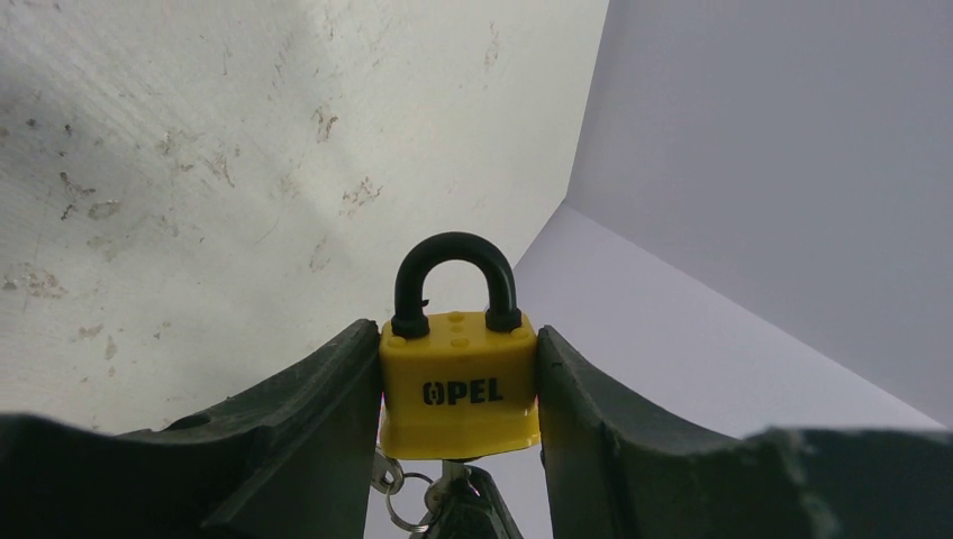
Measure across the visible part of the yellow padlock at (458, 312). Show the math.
Actual span ≈ 6.4 cm
Edge pixels: (457, 232), (460, 458)
Span in pixels = √((460 − 457)² + (458 − 232)²) = 226 px
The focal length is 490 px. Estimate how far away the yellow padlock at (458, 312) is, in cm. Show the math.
Distance from the camera = focal length × actual span ÷ span in pixels = 490 × 6.4 ÷ 226 = 13.9 cm
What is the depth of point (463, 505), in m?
0.15
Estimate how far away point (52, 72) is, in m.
0.14
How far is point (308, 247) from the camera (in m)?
0.29
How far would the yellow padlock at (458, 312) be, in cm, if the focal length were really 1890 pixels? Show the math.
Distance from the camera = focal length × actual span ÷ span in pixels = 1890 × 6.4 ÷ 226 = 53.5 cm
